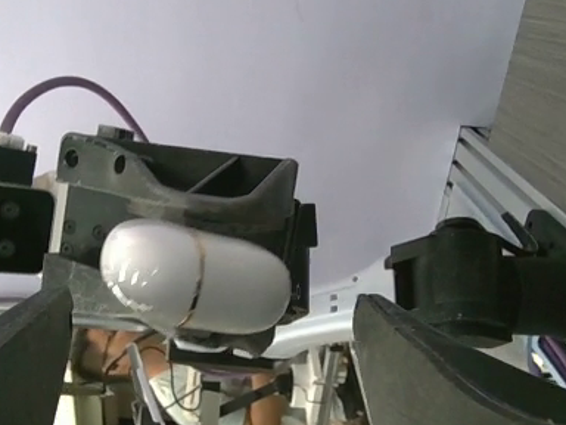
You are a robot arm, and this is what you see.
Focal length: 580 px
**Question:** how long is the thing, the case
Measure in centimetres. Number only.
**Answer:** 4.7

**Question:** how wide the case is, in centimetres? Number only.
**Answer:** 2.7

